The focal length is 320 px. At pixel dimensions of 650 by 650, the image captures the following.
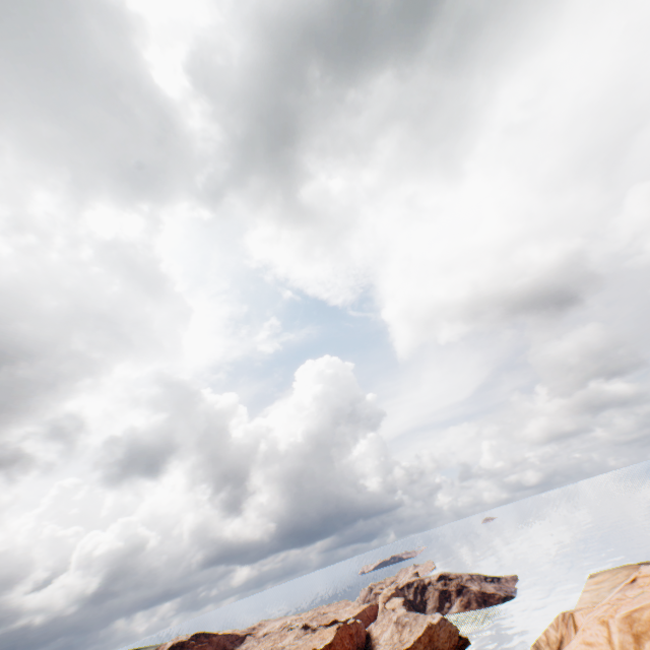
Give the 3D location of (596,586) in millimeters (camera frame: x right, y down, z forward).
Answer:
(10051, 9675, 12023)

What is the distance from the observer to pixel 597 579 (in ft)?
41.3

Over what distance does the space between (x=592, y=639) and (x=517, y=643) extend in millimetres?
93753

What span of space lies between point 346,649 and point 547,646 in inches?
3657

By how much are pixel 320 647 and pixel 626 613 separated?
90.5 m

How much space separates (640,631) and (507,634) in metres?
101

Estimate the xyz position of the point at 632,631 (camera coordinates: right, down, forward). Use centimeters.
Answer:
(686, 684, 726)

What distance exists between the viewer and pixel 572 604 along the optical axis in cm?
7888

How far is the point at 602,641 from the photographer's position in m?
7.54

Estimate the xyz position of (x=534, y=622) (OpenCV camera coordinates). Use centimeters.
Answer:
(4949, 7010, 7669)

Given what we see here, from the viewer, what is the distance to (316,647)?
233 feet

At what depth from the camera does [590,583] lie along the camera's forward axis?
12.5 metres

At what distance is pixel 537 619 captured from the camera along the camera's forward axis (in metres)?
77.7

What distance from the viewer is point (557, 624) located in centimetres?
1027

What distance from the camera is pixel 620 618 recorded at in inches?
301

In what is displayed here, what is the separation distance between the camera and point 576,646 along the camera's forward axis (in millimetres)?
7926
